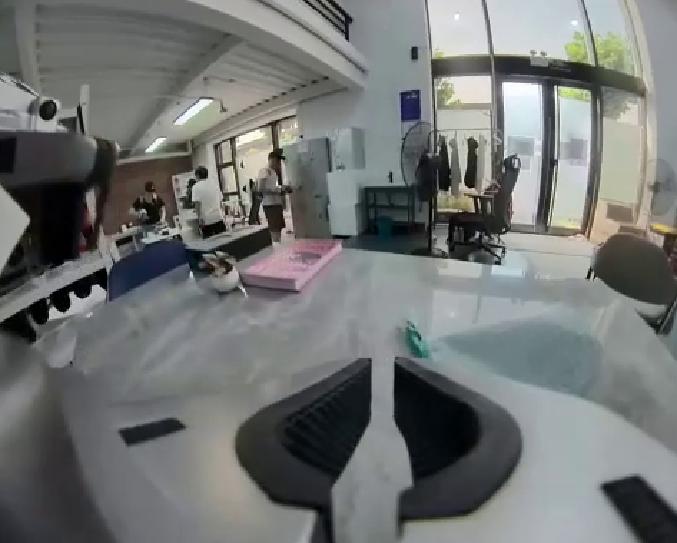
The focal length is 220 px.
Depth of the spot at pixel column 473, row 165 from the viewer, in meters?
2.21 m
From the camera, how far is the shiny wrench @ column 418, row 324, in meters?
The camera can't see the shiny wrench from here.
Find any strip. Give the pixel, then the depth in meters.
column 414, row 338, 0.27 m
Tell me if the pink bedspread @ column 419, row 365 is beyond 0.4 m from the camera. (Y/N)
No pink bedspread in view, so I can't say.
